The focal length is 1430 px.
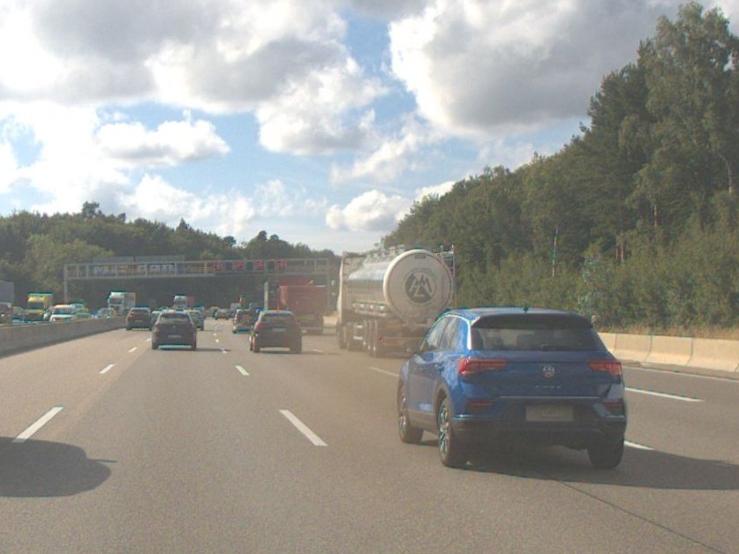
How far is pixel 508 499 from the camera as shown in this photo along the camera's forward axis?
480 inches

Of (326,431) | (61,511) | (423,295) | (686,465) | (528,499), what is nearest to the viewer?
(61,511)

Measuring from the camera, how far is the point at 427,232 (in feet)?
152

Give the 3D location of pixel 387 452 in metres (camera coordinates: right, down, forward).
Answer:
(0.19, 1.83, 15.61)

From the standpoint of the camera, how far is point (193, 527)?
999 cm

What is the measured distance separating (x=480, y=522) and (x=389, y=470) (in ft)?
11.4

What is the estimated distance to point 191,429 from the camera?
1838 centimetres

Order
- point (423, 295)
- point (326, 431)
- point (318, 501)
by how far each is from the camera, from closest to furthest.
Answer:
point (318, 501), point (326, 431), point (423, 295)

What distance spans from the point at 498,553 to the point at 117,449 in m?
7.25

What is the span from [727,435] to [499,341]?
258 inches

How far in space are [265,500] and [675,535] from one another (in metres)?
3.24

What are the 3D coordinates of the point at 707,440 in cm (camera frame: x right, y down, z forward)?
(405, 189, 1775)

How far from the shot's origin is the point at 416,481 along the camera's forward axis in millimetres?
12969

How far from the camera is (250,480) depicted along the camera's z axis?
42.1 ft

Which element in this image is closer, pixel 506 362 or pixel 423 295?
pixel 506 362

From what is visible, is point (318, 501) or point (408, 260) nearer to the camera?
point (318, 501)

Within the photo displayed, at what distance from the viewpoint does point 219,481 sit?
12766 millimetres

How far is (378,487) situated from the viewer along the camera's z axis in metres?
12.6

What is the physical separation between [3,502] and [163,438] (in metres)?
5.79

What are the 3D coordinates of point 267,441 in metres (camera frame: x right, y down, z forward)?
(-1.20, 1.84, 16.68)

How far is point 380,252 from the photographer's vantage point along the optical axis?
53.2 m

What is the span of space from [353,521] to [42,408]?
11939 millimetres

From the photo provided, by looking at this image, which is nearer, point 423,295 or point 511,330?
point 511,330
